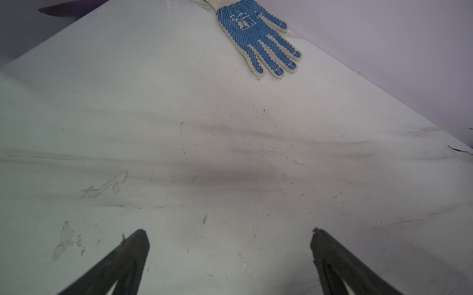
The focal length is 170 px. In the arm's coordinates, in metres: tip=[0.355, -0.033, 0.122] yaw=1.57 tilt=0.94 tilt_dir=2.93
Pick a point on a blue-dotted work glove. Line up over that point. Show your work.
Blue-dotted work glove: pixel (247, 22)
Going straight down, the gripper lands at: (207, 233)
Offset right in the image ≈ 0.053 m
Offset up in the image ≈ 0.349 m
Image right, in the arm's axes = (cos(yaw), sin(yaw)) = (cos(1.57), sin(1.57)) = (0.001, 1.000)
Image up, in the arm's axes = (-sin(yaw), cos(yaw)) = (-1.000, 0.001)
Move = offset right * image right + offset up * image up = 0.053 * (0.001, 1.000) + 0.349 * (-1.000, 0.001) = (-0.349, 0.053) m
New position = tip + move = (0.355, -0.033) + (-0.349, 0.053) = (0.006, 0.020) m
Distance to move = sqrt((-0.349)^2 + 0.053^2) = 0.353 m
Lined up before moving (within 0.02 m)? 0.353 >= 0.02, so no
